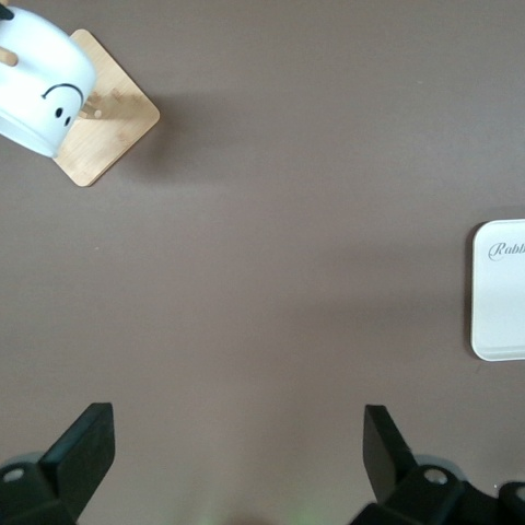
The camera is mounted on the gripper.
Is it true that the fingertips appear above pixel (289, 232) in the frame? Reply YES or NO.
NO.
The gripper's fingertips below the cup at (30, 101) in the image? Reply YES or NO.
YES.
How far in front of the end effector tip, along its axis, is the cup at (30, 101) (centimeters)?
18.1
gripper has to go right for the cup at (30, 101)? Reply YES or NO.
NO.
